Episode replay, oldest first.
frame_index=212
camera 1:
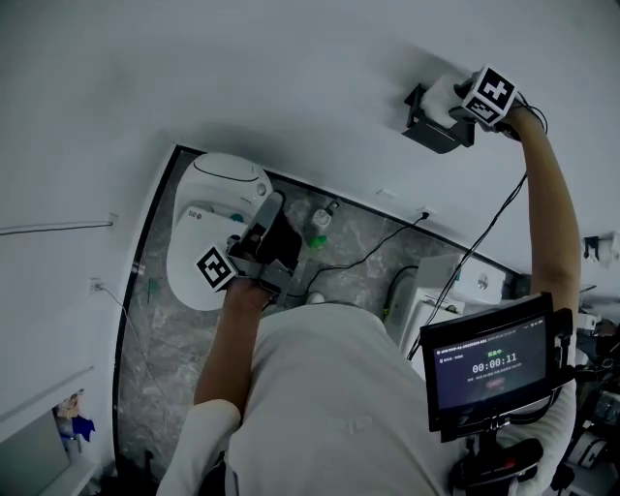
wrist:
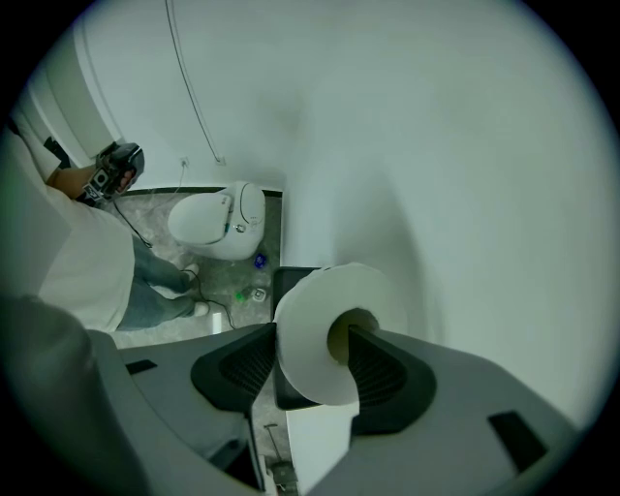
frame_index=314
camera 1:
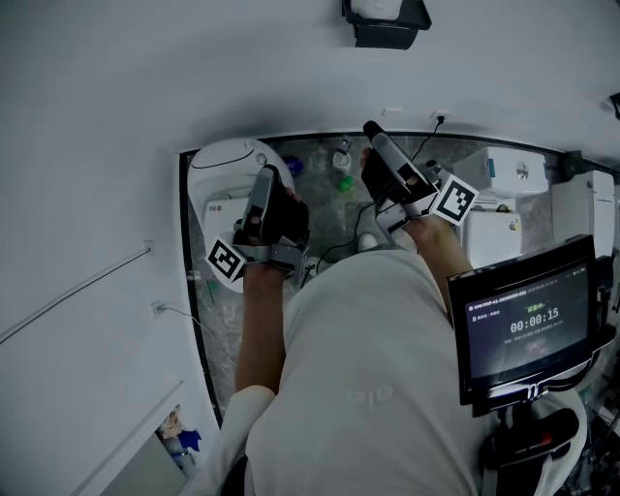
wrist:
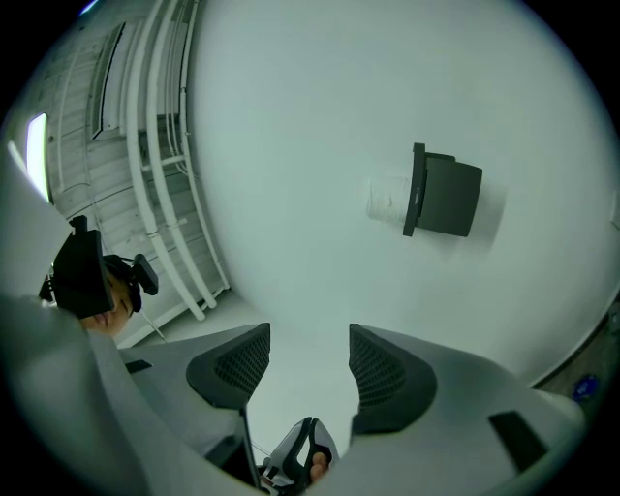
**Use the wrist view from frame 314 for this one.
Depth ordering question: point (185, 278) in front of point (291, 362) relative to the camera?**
No

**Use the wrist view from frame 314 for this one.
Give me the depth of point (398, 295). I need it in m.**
Somewhere near 0.44 m.

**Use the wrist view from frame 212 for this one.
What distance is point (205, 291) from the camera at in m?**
Somewhere near 1.30 m.

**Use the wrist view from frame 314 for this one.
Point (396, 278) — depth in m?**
The depth is 0.42 m.

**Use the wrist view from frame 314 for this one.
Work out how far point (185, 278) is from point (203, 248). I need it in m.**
Roughly 0.36 m.

